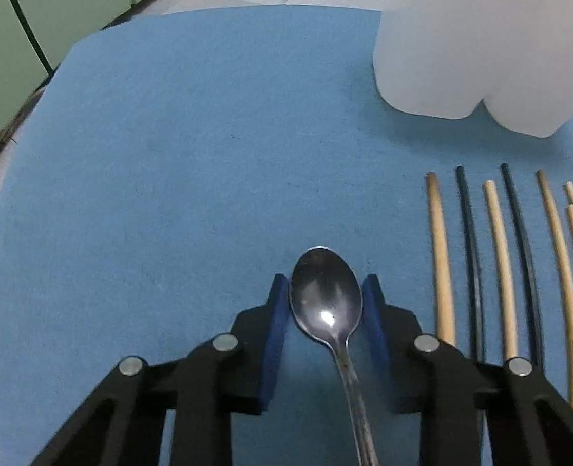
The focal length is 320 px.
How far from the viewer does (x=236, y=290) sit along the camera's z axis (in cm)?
13.0

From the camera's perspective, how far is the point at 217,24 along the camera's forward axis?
19.9 centimetres

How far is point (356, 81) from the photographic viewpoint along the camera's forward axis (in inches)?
6.77

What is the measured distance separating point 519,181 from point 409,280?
3.83 inches

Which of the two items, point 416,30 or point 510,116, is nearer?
point 416,30

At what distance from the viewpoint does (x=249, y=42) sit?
0.188m

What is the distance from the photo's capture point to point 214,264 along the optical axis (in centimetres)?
13.4

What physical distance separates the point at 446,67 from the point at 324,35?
0.104 m

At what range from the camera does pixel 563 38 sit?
0.282 ft

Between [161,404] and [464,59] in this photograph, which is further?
[464,59]

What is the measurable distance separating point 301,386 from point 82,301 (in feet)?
0.357

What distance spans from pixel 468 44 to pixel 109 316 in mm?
205

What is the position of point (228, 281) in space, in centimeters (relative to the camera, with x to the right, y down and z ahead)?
(-2.5, 2.1, 13.2)

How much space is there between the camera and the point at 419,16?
0.106 meters

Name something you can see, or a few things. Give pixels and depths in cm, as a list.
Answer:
- blue mat [159,179]: 15.0 cm
- steel spoon [326,309]: 11.9 cm

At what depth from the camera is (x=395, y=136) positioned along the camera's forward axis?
15.7 cm

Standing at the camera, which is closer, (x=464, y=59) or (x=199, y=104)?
(x=464, y=59)

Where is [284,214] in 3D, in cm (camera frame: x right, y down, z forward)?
(-0.1, -0.8, 14.2)
